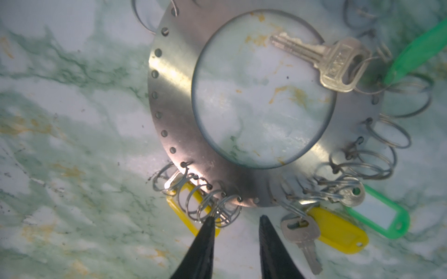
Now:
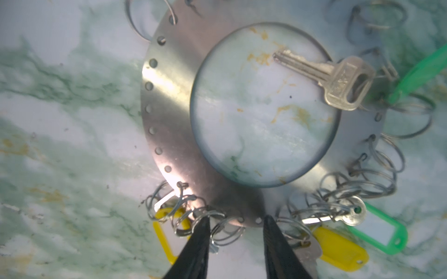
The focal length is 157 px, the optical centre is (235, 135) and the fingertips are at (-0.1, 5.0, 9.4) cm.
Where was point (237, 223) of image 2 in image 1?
[236, 202]
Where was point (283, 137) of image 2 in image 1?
[281, 118]
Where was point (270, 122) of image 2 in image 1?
[268, 102]
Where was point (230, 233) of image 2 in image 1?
[230, 212]
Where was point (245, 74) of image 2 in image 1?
[243, 56]
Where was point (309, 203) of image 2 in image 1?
[307, 184]
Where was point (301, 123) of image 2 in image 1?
[298, 103]
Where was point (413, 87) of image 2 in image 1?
[412, 66]
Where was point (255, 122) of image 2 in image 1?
[253, 103]
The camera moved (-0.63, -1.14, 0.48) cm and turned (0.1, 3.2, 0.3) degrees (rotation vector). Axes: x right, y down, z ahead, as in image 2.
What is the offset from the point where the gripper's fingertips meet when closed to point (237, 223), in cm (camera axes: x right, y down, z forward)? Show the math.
Match in image 1: (236, 202)
Lens distortion: small
Without the rotation = (236, 202) rotated by (-0.1, -3.2, -0.3) degrees = (228, 202)
Disparity in y = 202 − 223 = -21 px
Pixels from centre = 202 − 135 = 67 px
Depth = (focal length × move down − pixels from centre × move ahead) / disparity = (157 × (-1.14) − 67 × 0.48) / (-21) = (-178.98 − 32.16) / (-21) = -211.14 / (-21) = 10.1 cm
Right of the camera ≈ 0.1 cm
Down from the camera ≈ 5.4 cm
Offset = (right, down, depth) − fingertips = (0.1, 5.4, 10.1) − (-0.1, 5.0, 9.4) = (0.2, 0.4, 0.7) cm
If I closed now, would that point be between the fingertips? yes
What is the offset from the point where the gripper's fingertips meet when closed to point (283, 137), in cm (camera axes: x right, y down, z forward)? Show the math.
Match in image 1: (281, 118)
Lens distortion: small
Without the rotation = (281, 118) rotated by (-0.1, -3.2, -0.3) degrees = (272, 118)
Disparity in y = 118 − 137 = -19 px
Pixels from centre = 118 − 135 = -17 px
Depth = (focal length × move down − pixels from centre × move ahead) / disparity = (157 × (-1.14) − (-17) × 0.48) / (-19) = (-178.98 − (-8.16)) / (-19) = -170.82 / (-19) = 9.0 cm
Right of the camera = (x − centre x) × depth / focal length = (283 − 235) × 9.0 / 157 = 2.8 cm
Down from the camera = (y − centre y) × depth / focal length = (137 − 135) × 9.0 / 157 = 0.1 cm
Offset = (right, down, depth) − fingertips = (2.8, 0.1, 9.0) − (-0.1, 5.0, 9.4) = (2.9, -4.9, -0.4) cm
If I closed now, would that point be between the fingertips? no
